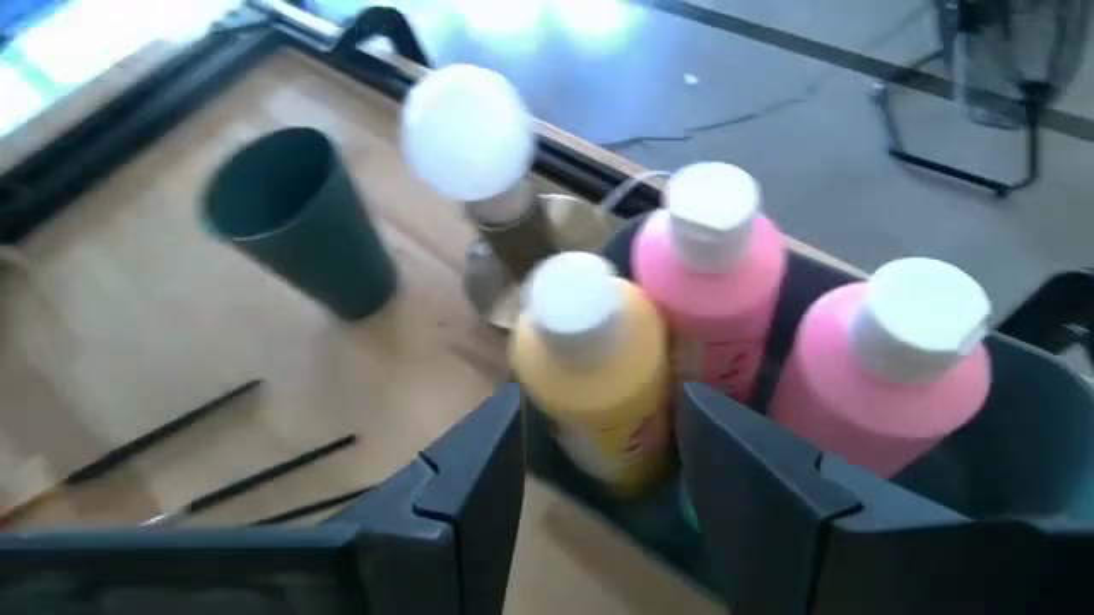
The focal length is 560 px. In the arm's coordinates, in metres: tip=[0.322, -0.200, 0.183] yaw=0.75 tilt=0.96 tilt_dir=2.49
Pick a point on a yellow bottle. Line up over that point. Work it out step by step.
Yellow bottle: at (587, 342)
Going straight down, the gripper lands at: (665, 543)
Error right in the image ≈ -0.010 m
Error up in the image ≈ 0.031 m
Image right, in the arm's axes = (cos(yaw), sin(yaw)) = (cos(0.75), sin(0.75)) = (0.732, 0.682)
Image up, in the arm's axes = (-sin(yaw), cos(yaw)) = (-0.682, 0.732)
Move = error right · image right + error up · image up = -0.010 · (0.732, 0.682) + 0.031 · (-0.682, 0.732) = (-0.028, 0.016) m
Goal = tip + move = (0.322, -0.200) + (-0.028, 0.016) = (0.294, -0.184) m
Length of the move = √((-0.028)² + 0.016²) = 0.032 m
Already lined up (within 0.02 m)? 0.032 ≥ 0.02, so no
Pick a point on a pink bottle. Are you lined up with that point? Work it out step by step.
Pink bottle: at (886, 374)
Going straight down, the gripper lands at: (665, 543)
Error right in the image ≈ 0.067 m
Error up in the image ≈ 0.021 m
Image right, in the arm's axes = (cos(yaw), sin(yaw)) = (cos(0.75), sin(0.75)) = (0.732, 0.682)
Image up, in the arm's axes = (-sin(yaw), cos(yaw)) = (-0.682, 0.732)
Move = error right · image right + error up · image up = 0.067 · (0.732, 0.682) + 0.021 · (-0.682, 0.732) = (0.035, 0.061) m
Goal = tip + move = (0.322, -0.200) + (0.035, 0.061) = (0.357, -0.139) m
Length of the move = √(0.035² + 0.061²) = 0.070 m
Lined up (within 0.02 m)? 0.070 ≥ 0.02, so no
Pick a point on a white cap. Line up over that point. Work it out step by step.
White cap: at (920, 318)
Going straight down, the gripper lands at: (665, 543)
Error right in the image ≈ 0.073 m
Error up in the image ≈ 0.027 m
Image right, in the arm's axes = (cos(yaw), sin(yaw)) = (cos(0.75), sin(0.75)) = (0.732, 0.682)
Image up, in the arm's axes = (-sin(yaw), cos(yaw)) = (-0.682, 0.732)
Move = error right · image right + error up · image up = 0.073 · (0.732, 0.682) + 0.027 · (-0.682, 0.732) = (0.035, 0.070) m
Goal = tip + move = (0.322, -0.200) + (0.035, 0.070) = (0.357, -0.130) m
Length of the move = √(0.035² + 0.070²) = 0.078 m
Already lined up (within 0.02 m)? 0.078 ≥ 0.02, so no
